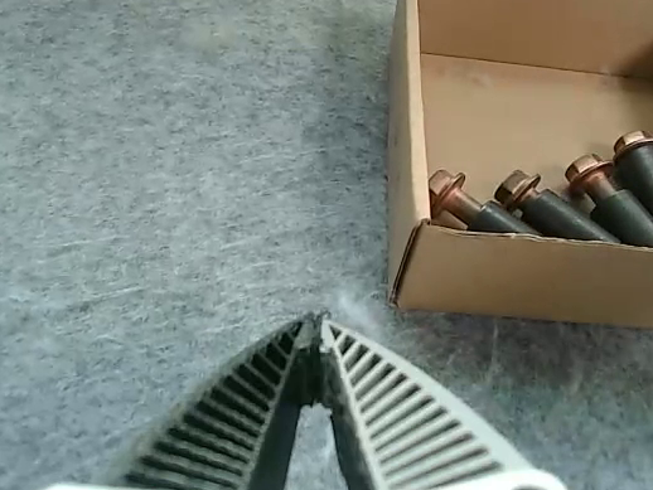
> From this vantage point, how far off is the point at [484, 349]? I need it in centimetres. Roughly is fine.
about 19cm
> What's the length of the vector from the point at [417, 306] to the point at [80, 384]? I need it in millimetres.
about 111mm
